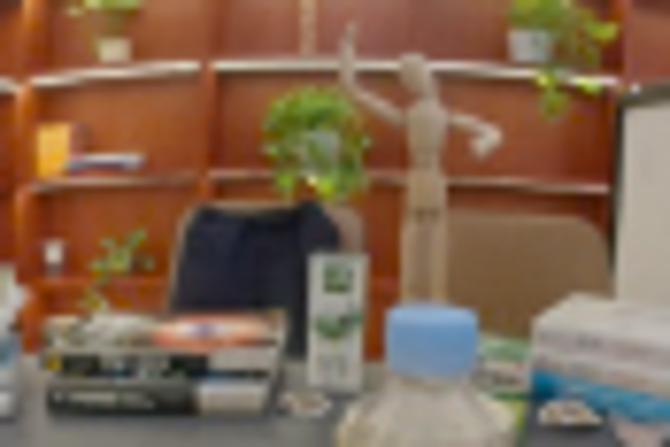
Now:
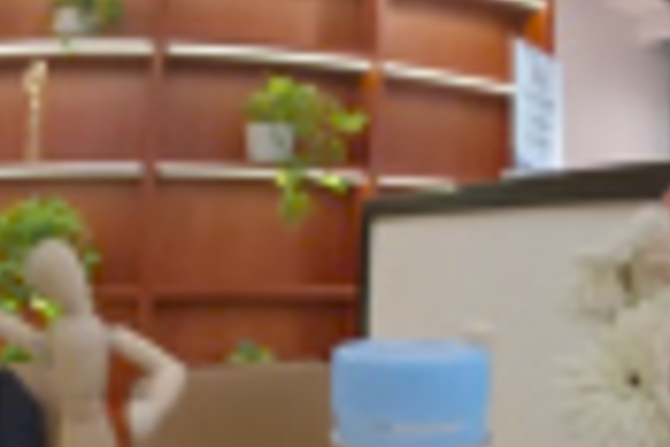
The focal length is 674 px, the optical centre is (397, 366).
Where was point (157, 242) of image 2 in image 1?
hidden
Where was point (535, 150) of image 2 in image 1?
out of view
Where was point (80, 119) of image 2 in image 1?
[350, 21]
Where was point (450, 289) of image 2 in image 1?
out of view
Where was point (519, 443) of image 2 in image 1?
out of view
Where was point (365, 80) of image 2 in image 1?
out of view
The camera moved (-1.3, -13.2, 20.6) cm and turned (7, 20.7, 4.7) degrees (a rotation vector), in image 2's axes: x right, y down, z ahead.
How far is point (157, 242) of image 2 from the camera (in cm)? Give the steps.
Match in image 1: hidden, so can't triangulate
Depth: about 230.4 cm
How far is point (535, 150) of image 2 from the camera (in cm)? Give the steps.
Match in image 1: out of view, so can't triangulate
Depth: about 92.5 cm
